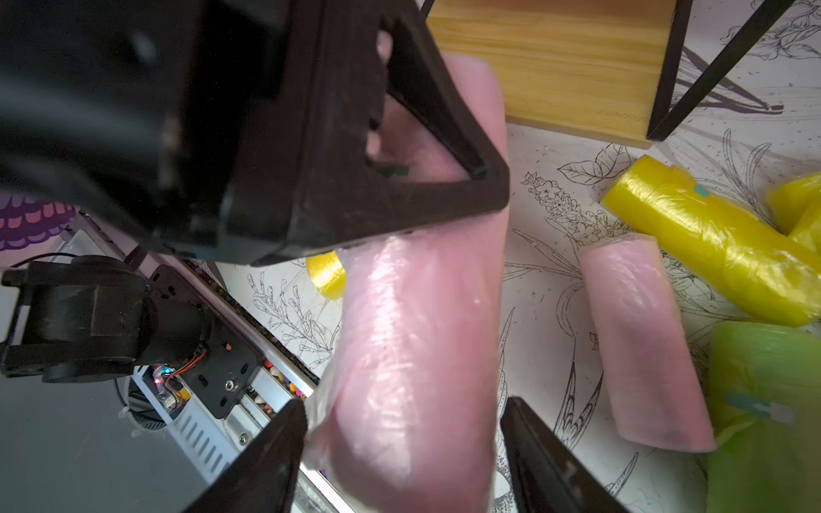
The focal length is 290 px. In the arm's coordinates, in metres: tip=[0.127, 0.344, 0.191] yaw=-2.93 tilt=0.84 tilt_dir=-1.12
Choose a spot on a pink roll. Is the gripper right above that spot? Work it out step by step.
Pink roll: at (657, 398)
Going straight down, the gripper lands at: (405, 416)
Gap right in the image ~ 0.136 m
Gap up in the image ~ -0.005 m, after correcting for the viewing angle (in raw pixels, the point is above the landing spot)
Image right, in the arm's axes = (cos(yaw), sin(yaw)) = (cos(-2.93), sin(-2.93)) = (-0.978, -0.210)
Image up, in the arm's axes = (-sin(yaw), cos(yaw)) = (0.210, -0.978)
Move = gap right * image right + gap up * image up = 0.136 * (-0.978, -0.210) + (-0.005) * (0.210, -0.978) = (-0.134, -0.024) m
Target = tip + move = (0.127, 0.344) + (-0.134, -0.024) = (-0.007, 0.320) m
Distance to move = sqrt((-0.134)**2 + (-0.024)**2) = 0.136 m
Lined up (within 0.02 m)? 0.136 >= 0.02, so no
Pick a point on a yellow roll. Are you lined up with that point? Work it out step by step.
Yellow roll: at (699, 236)
Going straight down, the gripper lands at: (405, 416)
Gap right in the image ~ 0.188 m
Gap up in the image ~ 0.100 m
Image right, in the arm's axes = (cos(yaw), sin(yaw)) = (cos(-2.93), sin(-2.93)) = (-0.978, -0.210)
Image up, in the arm's axes = (-sin(yaw), cos(yaw)) = (0.210, -0.978)
Move = gap right * image right + gap up * image up = 0.188 * (-0.978, -0.210) + 0.100 * (0.210, -0.978) = (-0.163, -0.137) m
Target = tip + move = (0.127, 0.344) + (-0.163, -0.137) = (-0.036, 0.207) m
Distance to move = sqrt((-0.163)**2 + (-0.137)**2) = 0.213 m
Lined up (within 0.02 m)? 0.213 >= 0.02, so no
